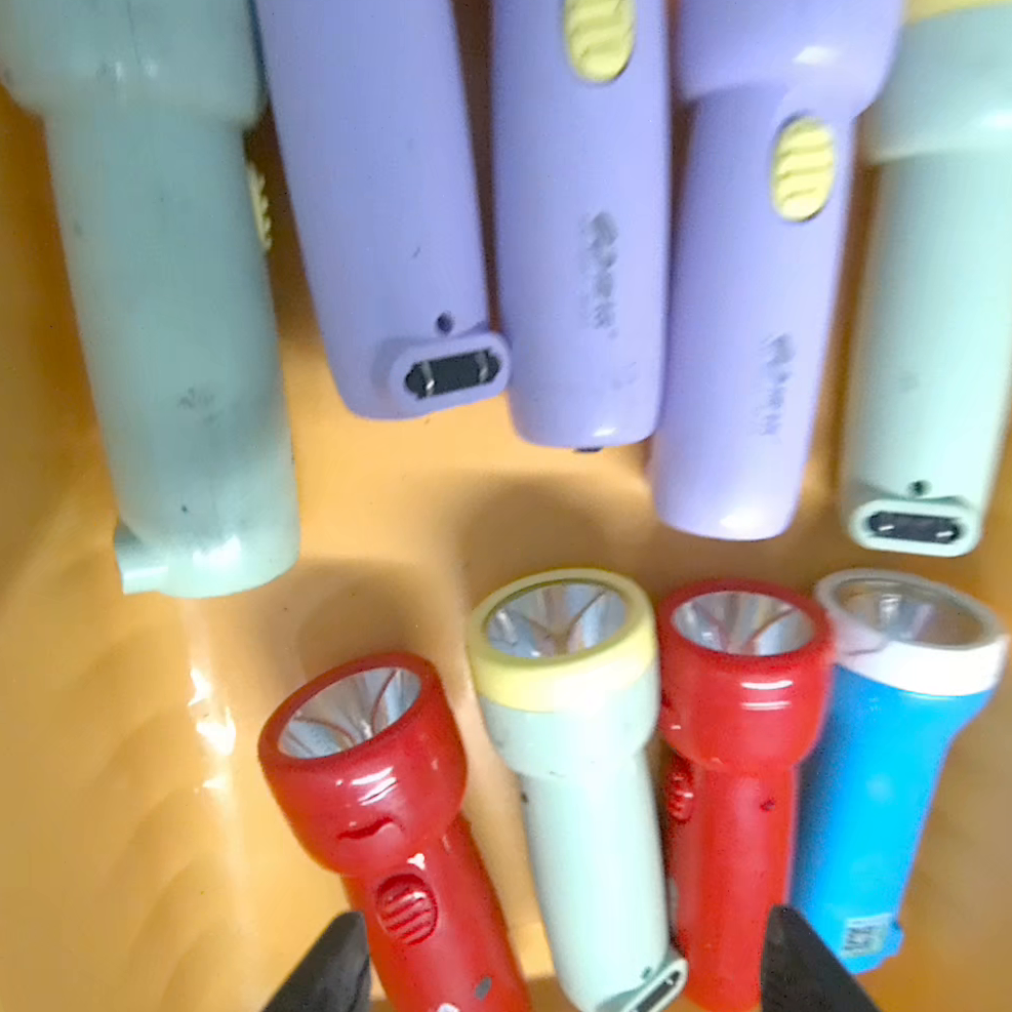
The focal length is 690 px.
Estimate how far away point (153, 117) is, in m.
0.120
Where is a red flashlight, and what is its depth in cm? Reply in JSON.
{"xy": [746, 636], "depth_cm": 17.2}
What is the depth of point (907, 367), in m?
0.163
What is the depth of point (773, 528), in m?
0.161
